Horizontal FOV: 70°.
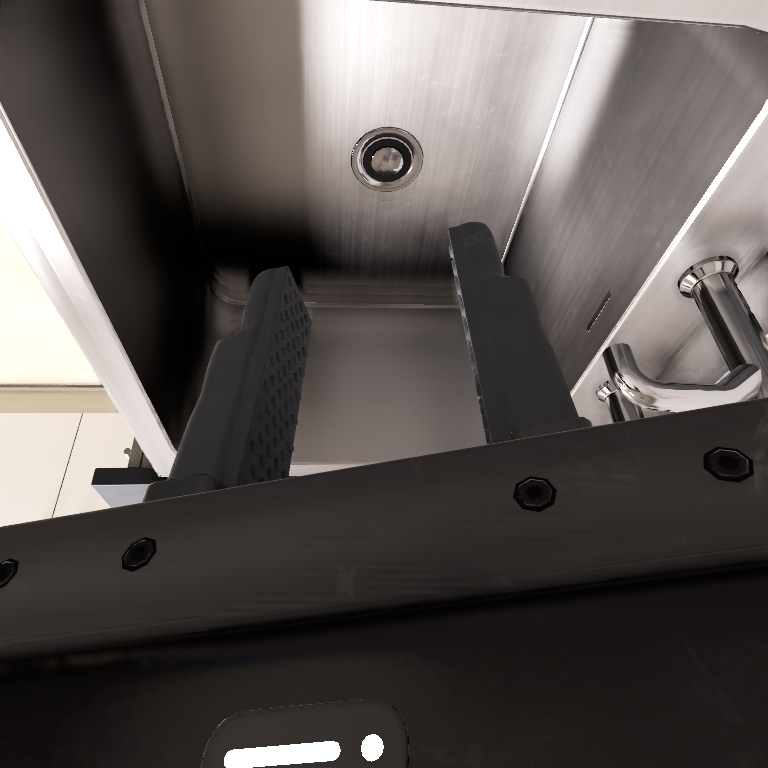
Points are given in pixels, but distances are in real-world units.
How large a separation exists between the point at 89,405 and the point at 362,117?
186.3 centimetres

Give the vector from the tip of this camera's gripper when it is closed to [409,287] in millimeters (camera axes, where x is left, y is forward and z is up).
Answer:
(-43, 728, 126)

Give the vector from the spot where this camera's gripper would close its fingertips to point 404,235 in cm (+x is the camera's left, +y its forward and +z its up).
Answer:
(-3.2, 63.8, 18.5)

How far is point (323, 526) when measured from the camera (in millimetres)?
67

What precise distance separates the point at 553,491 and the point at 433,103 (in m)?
0.660

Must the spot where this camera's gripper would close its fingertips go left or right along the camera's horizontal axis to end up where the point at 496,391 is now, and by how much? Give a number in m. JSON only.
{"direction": "right", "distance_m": 0.022}

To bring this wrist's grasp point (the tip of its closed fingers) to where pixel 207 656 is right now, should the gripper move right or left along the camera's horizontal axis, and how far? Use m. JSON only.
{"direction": "left", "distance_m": 0.016}

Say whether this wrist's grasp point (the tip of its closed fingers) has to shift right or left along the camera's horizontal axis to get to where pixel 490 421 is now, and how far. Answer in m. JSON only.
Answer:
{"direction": "right", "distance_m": 0.020}

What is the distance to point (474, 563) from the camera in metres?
0.058

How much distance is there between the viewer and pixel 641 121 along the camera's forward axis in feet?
1.603

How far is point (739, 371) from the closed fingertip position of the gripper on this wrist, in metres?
0.377

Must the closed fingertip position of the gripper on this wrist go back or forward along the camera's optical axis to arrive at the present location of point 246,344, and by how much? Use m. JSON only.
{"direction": "back", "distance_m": 0.029}

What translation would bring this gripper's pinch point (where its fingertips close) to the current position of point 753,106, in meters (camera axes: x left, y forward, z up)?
(-0.250, 0.214, 0.156)

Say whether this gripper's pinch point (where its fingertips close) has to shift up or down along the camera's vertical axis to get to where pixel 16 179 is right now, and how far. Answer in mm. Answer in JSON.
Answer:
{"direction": "up", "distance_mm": 108}

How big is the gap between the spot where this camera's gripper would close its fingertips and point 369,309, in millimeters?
762

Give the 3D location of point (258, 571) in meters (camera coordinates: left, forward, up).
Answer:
(0.015, 0.064, -0.022)

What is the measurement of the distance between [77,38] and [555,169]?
0.505 metres

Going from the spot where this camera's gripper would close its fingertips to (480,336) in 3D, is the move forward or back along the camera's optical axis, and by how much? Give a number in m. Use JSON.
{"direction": "back", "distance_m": 0.045}

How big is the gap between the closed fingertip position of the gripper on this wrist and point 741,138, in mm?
364

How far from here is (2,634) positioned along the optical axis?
6.7 cm
